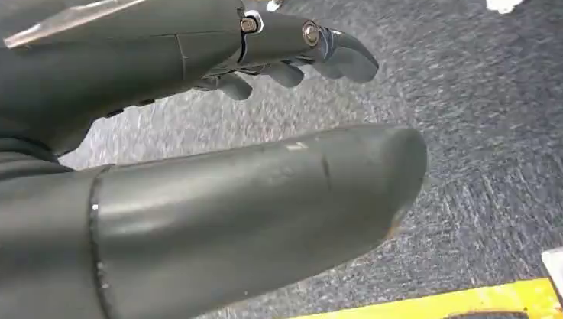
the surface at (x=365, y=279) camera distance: 59 cm
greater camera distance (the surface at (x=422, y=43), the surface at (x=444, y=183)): the surface at (x=422, y=43)
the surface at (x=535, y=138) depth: 53 cm
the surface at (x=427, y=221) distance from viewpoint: 57 cm
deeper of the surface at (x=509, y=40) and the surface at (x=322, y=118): the surface at (x=322, y=118)
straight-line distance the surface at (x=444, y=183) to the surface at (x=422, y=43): 30 cm
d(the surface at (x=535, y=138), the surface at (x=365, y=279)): 37 cm
